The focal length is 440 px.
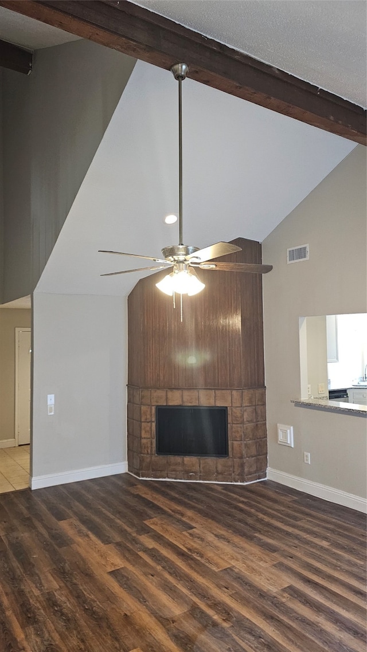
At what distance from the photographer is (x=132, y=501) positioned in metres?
4.68

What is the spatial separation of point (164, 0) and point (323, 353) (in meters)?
4.23

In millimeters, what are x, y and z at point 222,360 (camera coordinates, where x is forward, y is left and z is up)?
(5188, -459, -412)

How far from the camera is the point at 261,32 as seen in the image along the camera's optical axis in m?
1.95

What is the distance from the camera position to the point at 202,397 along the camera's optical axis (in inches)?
206

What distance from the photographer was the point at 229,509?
4379mm

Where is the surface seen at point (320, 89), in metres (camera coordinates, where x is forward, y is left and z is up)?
(2.45, -0.77, 1.33)

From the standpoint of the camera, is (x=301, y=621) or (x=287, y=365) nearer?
(x=301, y=621)

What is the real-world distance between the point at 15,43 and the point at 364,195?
4.09 meters

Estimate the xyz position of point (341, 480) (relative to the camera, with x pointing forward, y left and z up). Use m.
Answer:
(4.42, -1.60, -1.56)

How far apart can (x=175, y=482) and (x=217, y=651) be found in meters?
2.86

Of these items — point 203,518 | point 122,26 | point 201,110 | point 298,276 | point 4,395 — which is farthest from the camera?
point 4,395

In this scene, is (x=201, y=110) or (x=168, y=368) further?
(x=168, y=368)

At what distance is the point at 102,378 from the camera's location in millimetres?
5656

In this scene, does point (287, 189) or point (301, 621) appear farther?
point (287, 189)

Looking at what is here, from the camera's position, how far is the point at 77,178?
3807mm

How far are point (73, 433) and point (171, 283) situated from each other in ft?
11.1

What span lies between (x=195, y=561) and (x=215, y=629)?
82 cm

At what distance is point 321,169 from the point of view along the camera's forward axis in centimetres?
447

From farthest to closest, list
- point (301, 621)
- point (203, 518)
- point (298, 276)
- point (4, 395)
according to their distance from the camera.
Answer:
point (4, 395), point (298, 276), point (203, 518), point (301, 621)

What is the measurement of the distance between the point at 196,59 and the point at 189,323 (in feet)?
11.5

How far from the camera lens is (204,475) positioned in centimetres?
520

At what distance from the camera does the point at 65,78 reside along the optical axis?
4.21 meters
